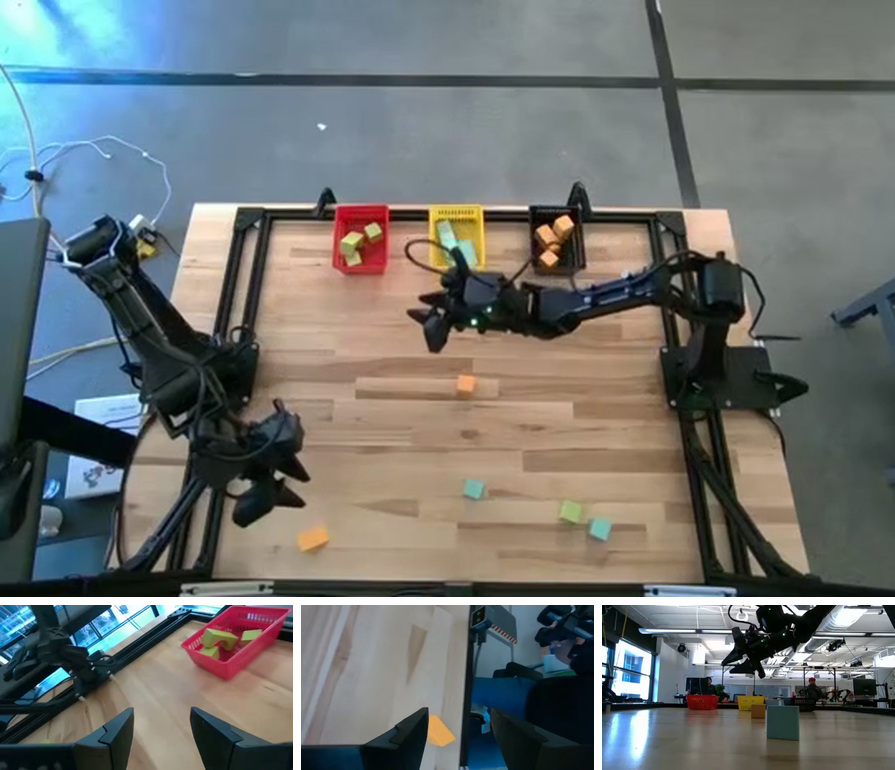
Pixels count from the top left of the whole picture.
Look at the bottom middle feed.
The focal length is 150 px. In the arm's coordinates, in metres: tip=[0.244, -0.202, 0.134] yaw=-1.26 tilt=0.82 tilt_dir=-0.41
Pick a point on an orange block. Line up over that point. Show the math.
Orange block: at (438, 732)
Spot straight below the gripper: (398, 720)
Gap right in the image ~ 0.060 m
Gap up in the image ~ -0.020 m
Image right, in the arm's axes = (cos(yaw), sin(yaw)) = (cos(-1.26), sin(-1.26)) = (0.306, -0.952)
Image up, in the arm's axes = (-sin(yaw), cos(yaw)) = (0.952, 0.306)
Move = gap right * image right + gap up * image up = 0.060 * (0.306, -0.952) + (-0.020) * (0.952, 0.306) = (-0.001, -0.063) m
Target = tip + move = (0.244, -0.202) + (-0.001, -0.063) = (0.243, -0.265) m
Distance to move = sqrt((-0.001)**2 + (-0.063)**2) = 0.063 m
Lined up before moving (within 0.02 m)? 0.063 >= 0.02, so no
